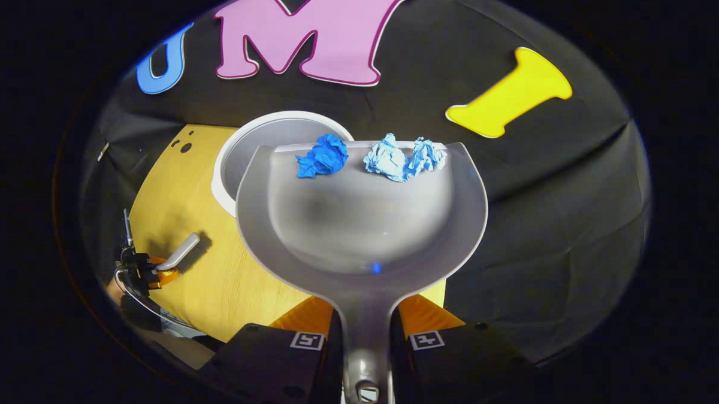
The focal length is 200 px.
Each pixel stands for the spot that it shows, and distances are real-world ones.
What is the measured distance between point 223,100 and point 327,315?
0.554 meters

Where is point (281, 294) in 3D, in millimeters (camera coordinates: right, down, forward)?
(-157, 210, 319)

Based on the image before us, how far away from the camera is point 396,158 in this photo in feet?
0.536

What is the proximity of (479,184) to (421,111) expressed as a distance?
0.753ft

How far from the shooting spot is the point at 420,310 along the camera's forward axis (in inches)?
3.59

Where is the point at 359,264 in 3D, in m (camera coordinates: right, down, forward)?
(0.000, 0.057, 0.145)

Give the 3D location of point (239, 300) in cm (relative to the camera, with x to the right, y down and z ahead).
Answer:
(-24.9, 23.0, 28.7)

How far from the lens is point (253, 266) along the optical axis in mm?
329

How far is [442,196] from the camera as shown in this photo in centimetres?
16.0

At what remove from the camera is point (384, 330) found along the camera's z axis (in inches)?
3.19

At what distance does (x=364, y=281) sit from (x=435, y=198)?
9.9 centimetres

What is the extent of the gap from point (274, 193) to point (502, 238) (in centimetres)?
71.7

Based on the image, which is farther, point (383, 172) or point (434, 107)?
point (434, 107)

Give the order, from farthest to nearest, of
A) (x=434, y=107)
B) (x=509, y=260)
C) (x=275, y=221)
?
(x=509, y=260), (x=434, y=107), (x=275, y=221)

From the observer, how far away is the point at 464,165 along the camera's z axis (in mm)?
151

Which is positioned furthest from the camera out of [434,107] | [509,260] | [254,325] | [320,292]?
[509,260]

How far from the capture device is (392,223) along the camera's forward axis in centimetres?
15.8

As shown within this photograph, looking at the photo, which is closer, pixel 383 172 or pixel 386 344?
pixel 386 344

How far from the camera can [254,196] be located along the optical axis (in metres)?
0.144

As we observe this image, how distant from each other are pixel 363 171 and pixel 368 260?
0.087 meters

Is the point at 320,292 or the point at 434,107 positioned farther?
the point at 434,107

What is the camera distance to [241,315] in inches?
10.76

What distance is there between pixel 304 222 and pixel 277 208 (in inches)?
1.16
